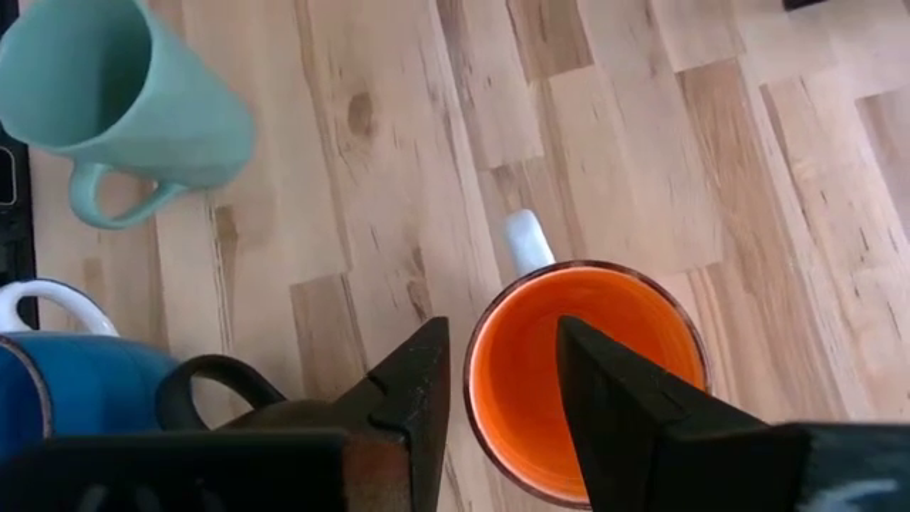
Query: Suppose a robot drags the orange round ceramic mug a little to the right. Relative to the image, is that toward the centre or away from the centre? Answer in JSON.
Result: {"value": "away from the centre"}
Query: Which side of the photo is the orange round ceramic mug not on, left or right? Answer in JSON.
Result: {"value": "left"}
